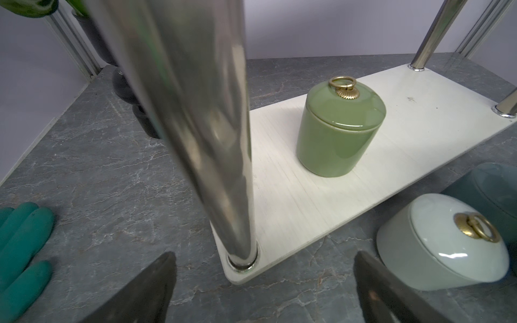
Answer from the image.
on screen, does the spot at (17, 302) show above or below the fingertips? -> below
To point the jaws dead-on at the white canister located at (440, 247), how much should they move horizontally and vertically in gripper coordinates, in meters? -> right by 0.150 meters; down by 0.042 meters
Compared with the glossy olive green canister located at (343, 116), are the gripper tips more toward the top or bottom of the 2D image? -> bottom
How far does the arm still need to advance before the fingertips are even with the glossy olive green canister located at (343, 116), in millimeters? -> 96 millimeters
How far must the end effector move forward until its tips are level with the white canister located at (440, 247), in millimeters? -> 41 millimeters
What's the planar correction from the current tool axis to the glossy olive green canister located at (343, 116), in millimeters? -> right by 73 millimeters; up by 48 millimeters
